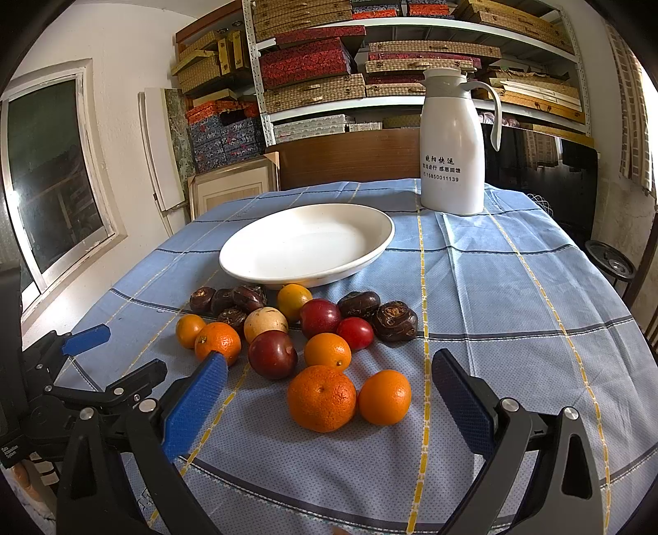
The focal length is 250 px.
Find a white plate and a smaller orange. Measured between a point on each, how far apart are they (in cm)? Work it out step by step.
White plate: pixel (311, 246), depth ≈ 38.4 cm
Smaller orange: pixel (325, 350), depth ≈ 18.4 cm
Gap in the image plane ≈ 10.6 cm
Depth gap = 38.4 − 18.4 = 20.0 cm
Distance = √(gap in the image plane² + depth gap²) = √(10.6² + 20.0²) = 22.6 cm
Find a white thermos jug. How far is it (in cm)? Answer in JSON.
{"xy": [451, 131], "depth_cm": 36.5}
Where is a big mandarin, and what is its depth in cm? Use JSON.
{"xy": [320, 394], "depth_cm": 14.3}
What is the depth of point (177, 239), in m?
0.549
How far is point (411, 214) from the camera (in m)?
0.460
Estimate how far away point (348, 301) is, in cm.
23.2
